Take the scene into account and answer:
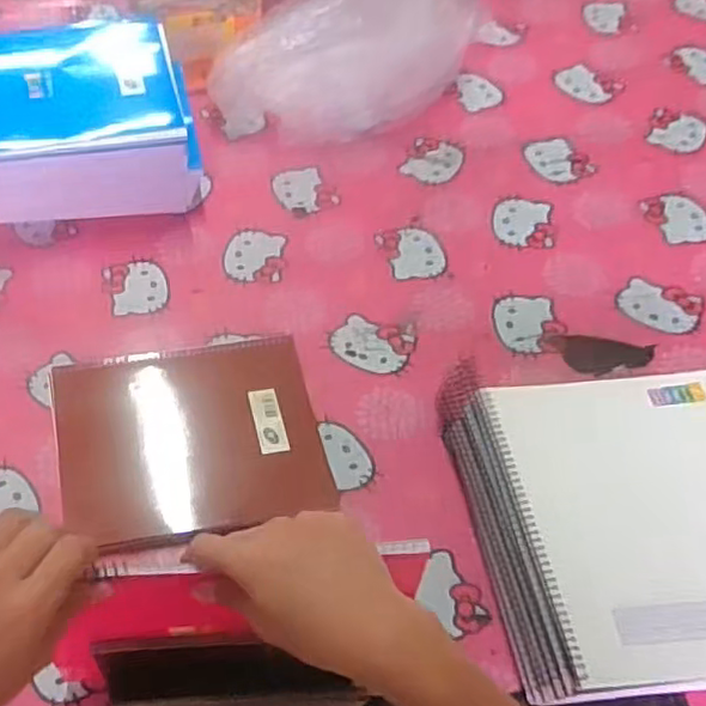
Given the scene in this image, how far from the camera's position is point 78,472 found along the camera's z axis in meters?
0.646

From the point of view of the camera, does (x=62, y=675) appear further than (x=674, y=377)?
No

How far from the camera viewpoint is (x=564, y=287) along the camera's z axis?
90.5 cm

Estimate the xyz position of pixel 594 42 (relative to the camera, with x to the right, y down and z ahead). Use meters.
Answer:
(0.320, -0.432, 1.220)

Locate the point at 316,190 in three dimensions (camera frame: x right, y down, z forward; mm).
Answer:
(-57, -195, 946)

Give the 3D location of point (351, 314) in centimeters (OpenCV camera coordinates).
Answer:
(-1.1, -3.8, 83.4)

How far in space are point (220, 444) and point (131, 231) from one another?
0.323 m

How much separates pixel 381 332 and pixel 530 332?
0.162m

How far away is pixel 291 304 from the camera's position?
82.6 centimetres

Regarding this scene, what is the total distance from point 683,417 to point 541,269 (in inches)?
10.29

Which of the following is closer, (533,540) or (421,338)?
(533,540)

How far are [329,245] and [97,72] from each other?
33.5 cm

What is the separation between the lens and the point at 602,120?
1.119 m

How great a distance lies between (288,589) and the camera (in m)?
0.388

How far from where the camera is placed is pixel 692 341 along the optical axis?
2.921 ft

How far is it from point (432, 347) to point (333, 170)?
288 millimetres

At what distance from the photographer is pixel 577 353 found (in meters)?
0.855

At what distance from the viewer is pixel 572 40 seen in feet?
3.981

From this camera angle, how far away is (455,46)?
107.2 centimetres

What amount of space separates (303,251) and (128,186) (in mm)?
216

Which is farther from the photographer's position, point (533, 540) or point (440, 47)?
point (440, 47)

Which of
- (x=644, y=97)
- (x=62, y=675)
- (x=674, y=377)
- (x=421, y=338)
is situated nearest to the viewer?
(x=62, y=675)

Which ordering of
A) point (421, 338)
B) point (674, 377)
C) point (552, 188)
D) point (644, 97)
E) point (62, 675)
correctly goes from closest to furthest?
point (62, 675)
point (674, 377)
point (421, 338)
point (552, 188)
point (644, 97)
